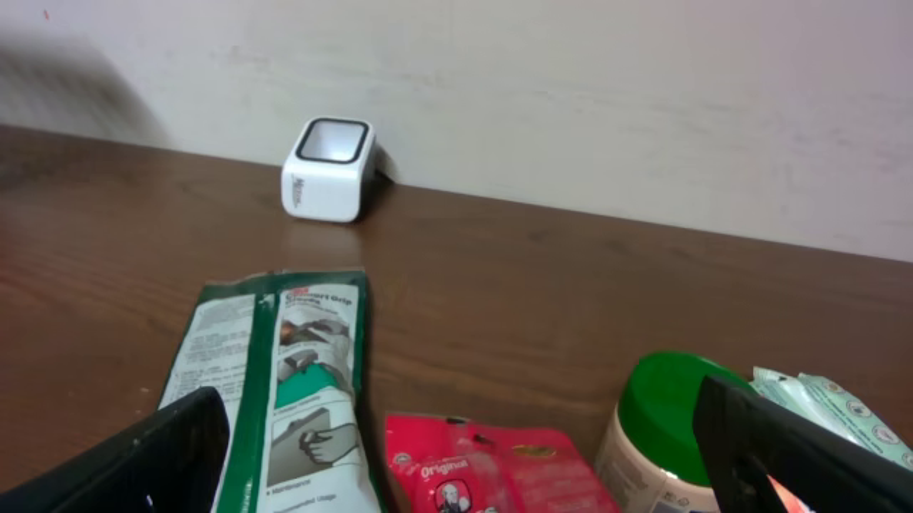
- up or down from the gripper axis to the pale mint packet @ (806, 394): down
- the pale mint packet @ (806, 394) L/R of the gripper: right
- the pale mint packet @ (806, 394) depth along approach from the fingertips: 15 centimeters
